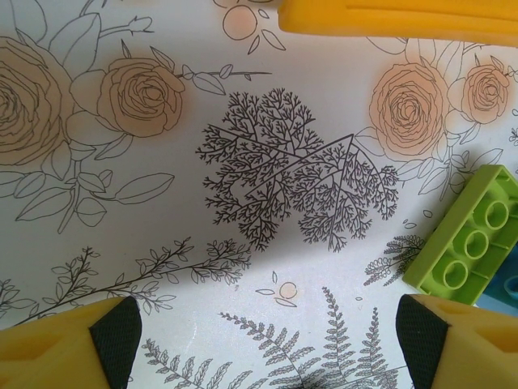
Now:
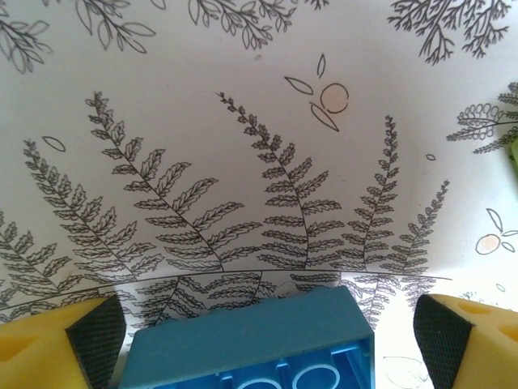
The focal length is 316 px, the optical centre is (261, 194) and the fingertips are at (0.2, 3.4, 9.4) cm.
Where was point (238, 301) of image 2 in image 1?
out of view
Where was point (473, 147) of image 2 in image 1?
[382, 283]
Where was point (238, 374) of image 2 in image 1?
out of view
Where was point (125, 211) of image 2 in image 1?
out of view
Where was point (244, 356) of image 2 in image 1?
out of view
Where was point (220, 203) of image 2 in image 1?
[237, 375]
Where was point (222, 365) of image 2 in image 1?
out of view
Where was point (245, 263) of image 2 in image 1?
out of view
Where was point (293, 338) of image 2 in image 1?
out of view
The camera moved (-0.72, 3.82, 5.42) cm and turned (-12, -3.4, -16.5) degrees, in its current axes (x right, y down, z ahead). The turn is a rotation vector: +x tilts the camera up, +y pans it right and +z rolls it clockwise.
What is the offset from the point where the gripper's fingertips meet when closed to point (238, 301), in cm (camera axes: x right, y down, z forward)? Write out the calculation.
Same point in image 1: out of view, so can't triangulate
Depth ≈ 9.8 cm
Right of the camera = (x − centre x) × depth ÷ focal length = (238 − 261) × 9.8 ÷ 316 = -0.7 cm
Down from the camera = (y − centre y) × depth ÷ focal length = (301 − 194) × 9.8 ÷ 316 = 3.3 cm
Offset = (right, down, depth) − fingertips = (-0.7, 3.3, 9.8) − (0.2, 3.4, 9.4) = (-0.9, -0.1, 0.4) cm
Would closing now pinch that exact spot? yes
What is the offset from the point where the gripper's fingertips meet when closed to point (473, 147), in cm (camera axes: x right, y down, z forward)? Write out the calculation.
Same point in image 1: (382, 283)
Lens distortion: small
Corrected for the turn = (382, 283) rotated by (12, 3.4, 16.5) degrees = (377, 249)
Parallax in y = 249 − 147 = 102 px
Pixels from centre = 249 − 194 = 55 px
Depth = (focal length × move down − pixels from centre × move ahead) ÷ parallax = (316 × 3.82 − 55 × 5.42) ÷ 102 = (1207.12 − 298.1) ÷ 102 = 909.02 ÷ 102 = 8.9 cm
Right of the camera = (x − centre x) × depth ÷ focal length = (473 − 261) × 8.9 ÷ 316 = 6.0 cm
Down from the camera = (y − centre y) × depth ÷ focal length = (147 − 194) × 8.9 ÷ 316 = -1.3 cm
Offset = (right, down, depth) − fingertips = (6.0, -1.3, 8.9) − (0.2, 3.4, 9.4) = (5.8, -4.7, -0.5) cm
Would closing now pinch that exact spot? no
